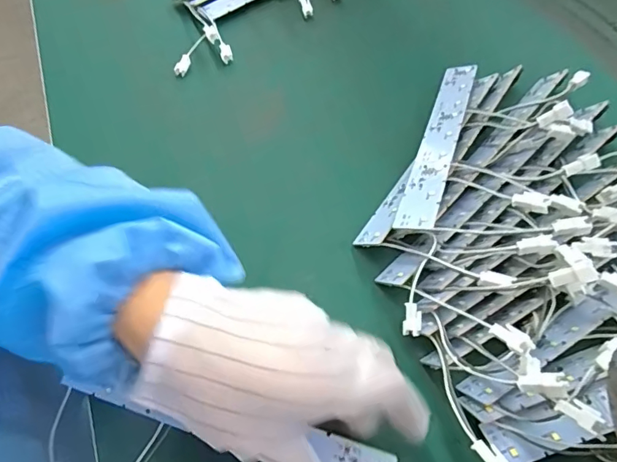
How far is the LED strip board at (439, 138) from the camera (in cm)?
33.8
